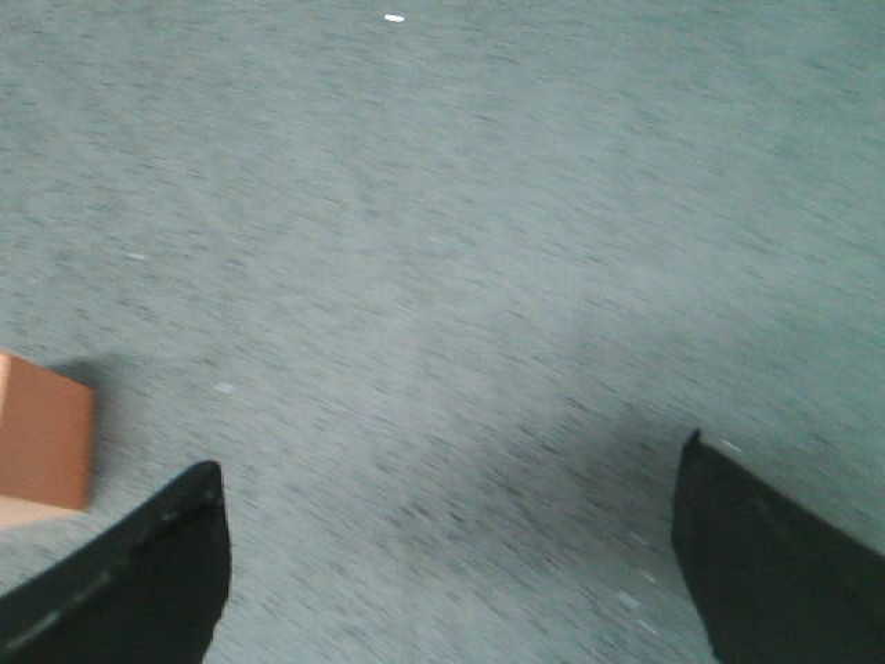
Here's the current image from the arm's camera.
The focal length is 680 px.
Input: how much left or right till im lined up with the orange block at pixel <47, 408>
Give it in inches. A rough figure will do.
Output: left 7 in
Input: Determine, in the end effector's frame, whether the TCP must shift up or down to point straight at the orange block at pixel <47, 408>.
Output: down
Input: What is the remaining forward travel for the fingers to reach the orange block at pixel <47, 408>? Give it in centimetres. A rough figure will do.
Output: 17 cm
